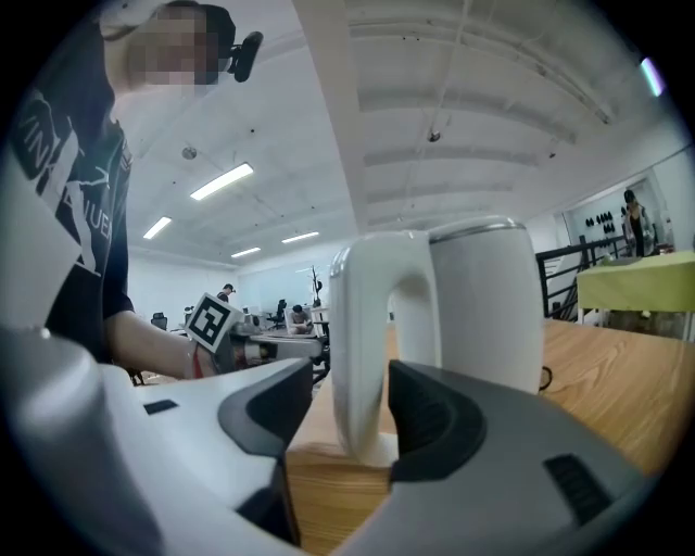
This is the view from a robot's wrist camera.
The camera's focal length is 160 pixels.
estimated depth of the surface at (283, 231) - 6.00 meters.
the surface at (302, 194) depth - 4.20 meters.
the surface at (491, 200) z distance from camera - 5.10 meters.
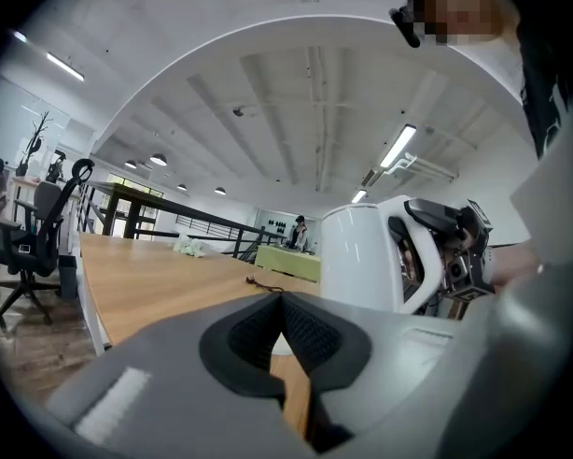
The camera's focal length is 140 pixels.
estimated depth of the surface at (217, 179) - 6.97 meters.
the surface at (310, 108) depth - 2.52 meters.
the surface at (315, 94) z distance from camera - 1.93 meters.
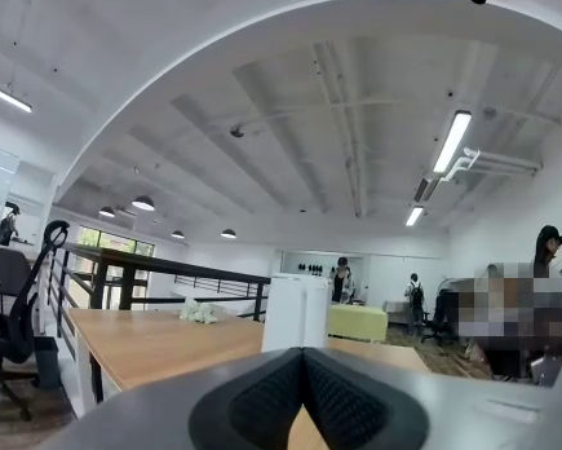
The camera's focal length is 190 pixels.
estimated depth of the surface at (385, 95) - 2.37 meters.
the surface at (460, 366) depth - 1.82 meters.
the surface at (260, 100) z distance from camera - 3.10 meters.
